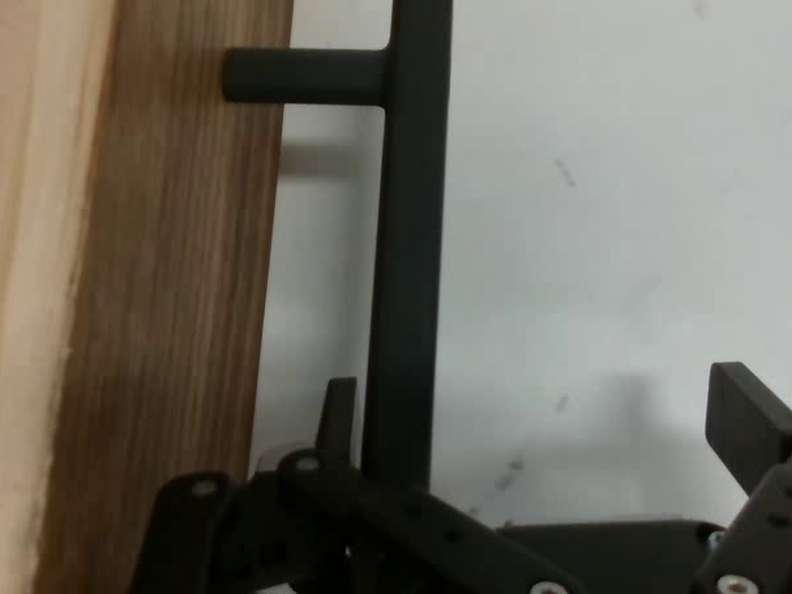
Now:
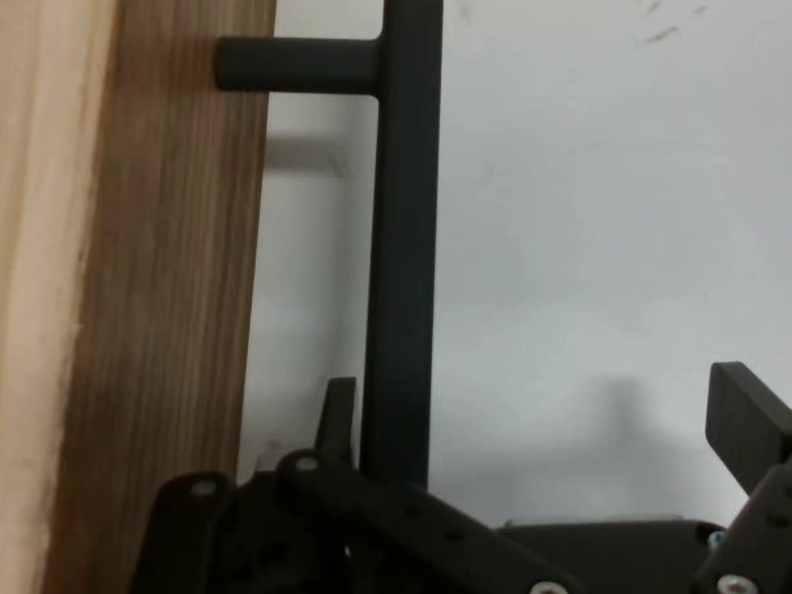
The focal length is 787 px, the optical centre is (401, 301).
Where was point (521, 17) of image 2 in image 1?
[772, 25]
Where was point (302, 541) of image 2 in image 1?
moved
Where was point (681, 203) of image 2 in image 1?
out of view
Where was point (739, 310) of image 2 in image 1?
out of view
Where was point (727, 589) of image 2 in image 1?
on the gripper
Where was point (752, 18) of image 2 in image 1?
out of view
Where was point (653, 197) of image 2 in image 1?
out of view
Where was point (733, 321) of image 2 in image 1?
out of view
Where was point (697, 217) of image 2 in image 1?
out of view
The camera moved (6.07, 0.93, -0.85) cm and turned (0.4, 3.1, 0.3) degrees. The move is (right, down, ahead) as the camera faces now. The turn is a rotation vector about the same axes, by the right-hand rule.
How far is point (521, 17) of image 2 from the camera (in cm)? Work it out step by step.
Match in image 1: (772, 25)
Lens distortion: small
With the camera's turn undone = (772, 25) rotated by (-0.4, -3.1, -0.3) degrees = (719, 36)
Disparity in x = 719 - 521 = 198 px
Pixels from centre = 719 - 401 = 318 px
Depth = (focal length * move right - pixels from centre * move ahead) / disparity = (787 * 6.07 - 318 * (-0.85)) / 198 = (4777.09 - (-270.3)) / 198 = 5047.39 / 198 = 25.5 cm
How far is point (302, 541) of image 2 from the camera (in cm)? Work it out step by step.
Match in image 1: it moved, so can't triangulate
Estimated depth ≈ 12.4 cm
